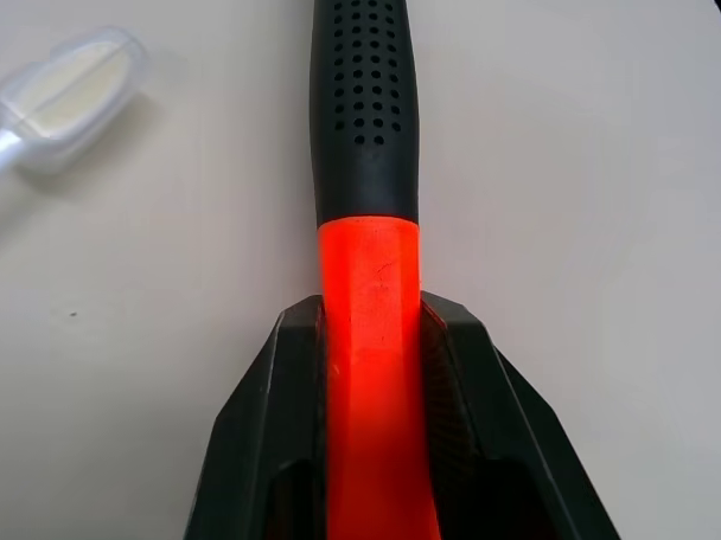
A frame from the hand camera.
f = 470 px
Question: Tell me which of the spot at <404, 24> and the spot at <414, 417> is more distant from the lens. Use a full sentence.
Answer: Of the spot at <404, 24> and the spot at <414, 417>, the more remote from the camera is the spot at <404, 24>.

Question: Tell me which of the spot at <403, 129> and the spot at <441, 398> is more distant from the lens. Use a full sentence.
Answer: Of the spot at <403, 129> and the spot at <441, 398>, the more remote from the camera is the spot at <403, 129>.

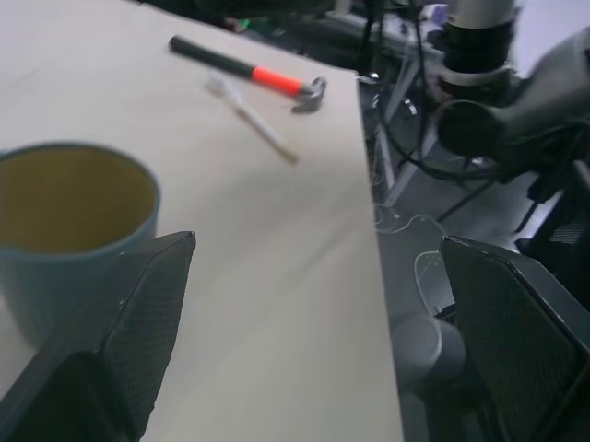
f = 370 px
Question: Tell me which of the orange-and-black hammer seen at <248, 72> and the spot at <318, 68> is more distant from the lens. Use a full sentence.
Answer: Of the orange-and-black hammer seen at <248, 72> and the spot at <318, 68>, the more remote from the camera is the spot at <318, 68>.

Question: Tell me which of the spot at <255, 146> and the spot at <460, 308> is more distant from the lens. Use a full sentence.
Answer: Of the spot at <255, 146> and the spot at <460, 308>, the more remote from the camera is the spot at <255, 146>.

